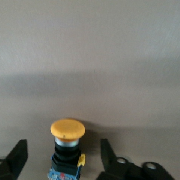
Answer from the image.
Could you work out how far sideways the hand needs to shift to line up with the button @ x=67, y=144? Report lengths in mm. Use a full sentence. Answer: To be in line with the button @ x=67, y=144, the fingertips should slide 4 millimetres to the right.
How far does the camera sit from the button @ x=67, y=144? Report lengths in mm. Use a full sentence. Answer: From the lens, the button @ x=67, y=144 is about 149 millimetres away.
